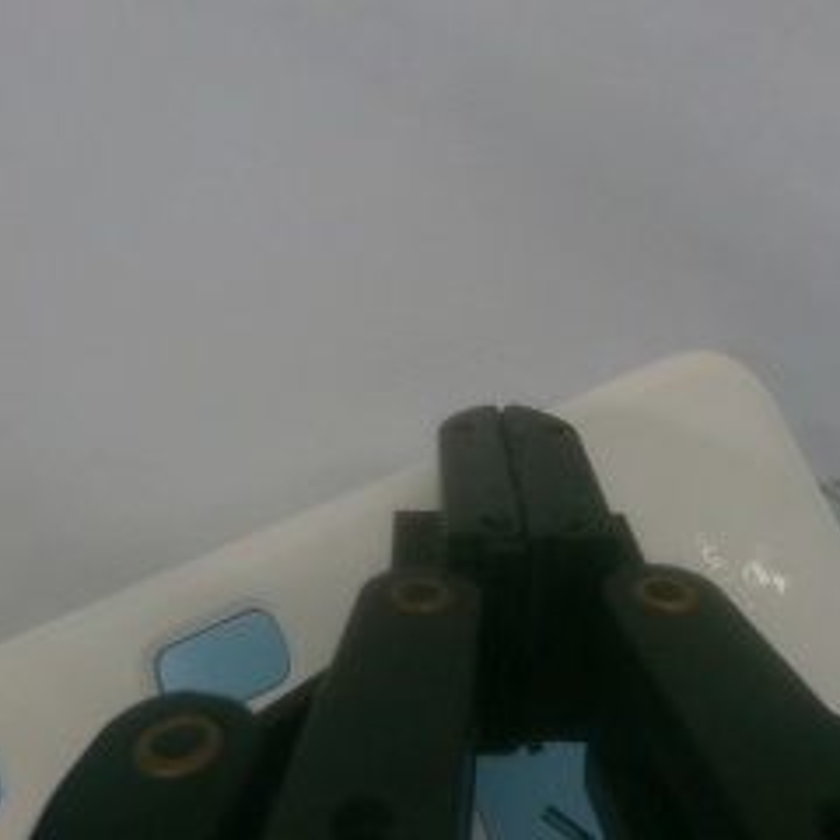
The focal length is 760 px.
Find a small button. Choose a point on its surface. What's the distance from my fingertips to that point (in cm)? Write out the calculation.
Where the fingertips would meet: at (493, 464), depth: about 11.2 cm
Small button: at (229, 659), depth: about 10.9 cm
Forward = object depth - fingertip depth = 10.9 - 11.2 = -0.3 cm
Right of the fingertips: about -3.8 cm
Down from the fingertips: about 2.8 cm
Distance = sqrt(forward^2 + right^2 + down^2) = sqrt((-0.3)^2 + (-3.8)^2 + 2.8^2) = 4.7 cm
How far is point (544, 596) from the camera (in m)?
0.079
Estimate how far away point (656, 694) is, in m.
0.060
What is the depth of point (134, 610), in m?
0.110
